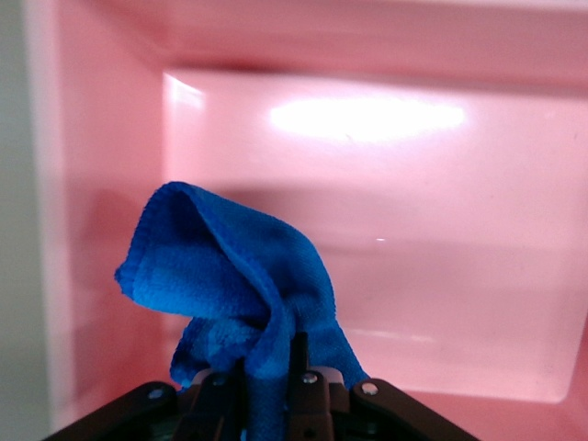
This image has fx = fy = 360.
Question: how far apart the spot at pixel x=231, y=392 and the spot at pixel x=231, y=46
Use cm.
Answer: 16.8 cm

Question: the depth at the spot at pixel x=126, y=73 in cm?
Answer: 18.5 cm

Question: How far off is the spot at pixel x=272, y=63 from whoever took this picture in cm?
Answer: 21.3 cm

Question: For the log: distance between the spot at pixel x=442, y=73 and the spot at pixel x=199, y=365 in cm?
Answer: 20.1 cm

